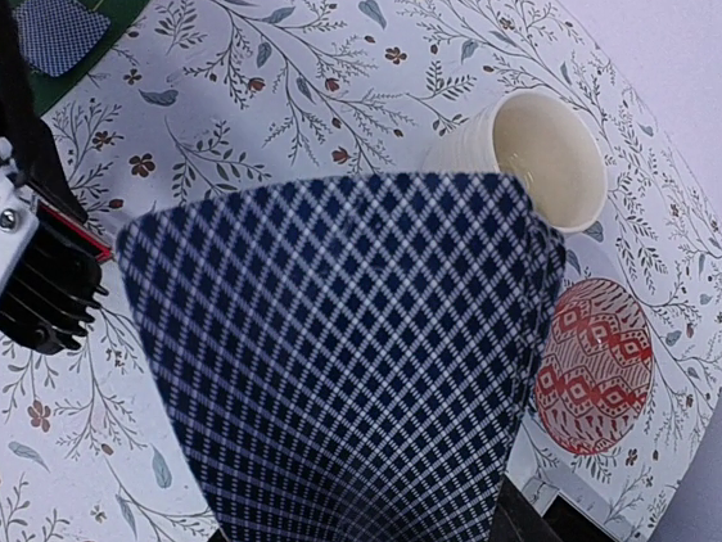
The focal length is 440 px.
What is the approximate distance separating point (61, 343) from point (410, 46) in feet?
1.019

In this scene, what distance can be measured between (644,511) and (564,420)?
0.182 metres

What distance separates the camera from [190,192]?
0.827 feet

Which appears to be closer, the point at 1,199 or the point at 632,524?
the point at 1,199

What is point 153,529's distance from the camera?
214mm

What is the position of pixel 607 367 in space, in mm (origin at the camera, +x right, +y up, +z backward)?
(186, -74, -290)

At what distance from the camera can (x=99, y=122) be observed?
0.788 feet

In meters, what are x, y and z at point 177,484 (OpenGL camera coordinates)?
(-0.110, -0.127, -0.224)

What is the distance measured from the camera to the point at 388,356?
6.1 cm

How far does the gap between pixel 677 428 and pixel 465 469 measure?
1.371 ft

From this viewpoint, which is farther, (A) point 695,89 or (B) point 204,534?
(A) point 695,89

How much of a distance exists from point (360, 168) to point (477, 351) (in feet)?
0.780

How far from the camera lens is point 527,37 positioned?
1.150ft

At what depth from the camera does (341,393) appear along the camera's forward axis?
6.3 cm

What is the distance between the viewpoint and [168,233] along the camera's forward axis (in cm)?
4.5

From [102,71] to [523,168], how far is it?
300 millimetres

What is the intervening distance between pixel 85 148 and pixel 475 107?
28.4 cm

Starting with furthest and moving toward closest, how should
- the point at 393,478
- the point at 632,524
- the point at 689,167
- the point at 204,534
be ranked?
the point at 689,167, the point at 632,524, the point at 204,534, the point at 393,478

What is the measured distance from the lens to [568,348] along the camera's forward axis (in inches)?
11.72

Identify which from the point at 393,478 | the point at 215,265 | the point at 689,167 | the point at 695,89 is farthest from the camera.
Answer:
the point at 689,167

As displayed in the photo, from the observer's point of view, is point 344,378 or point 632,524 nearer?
point 344,378

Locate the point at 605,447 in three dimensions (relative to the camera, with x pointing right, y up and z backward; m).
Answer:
(0.162, -0.118, -0.243)

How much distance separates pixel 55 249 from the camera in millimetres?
102
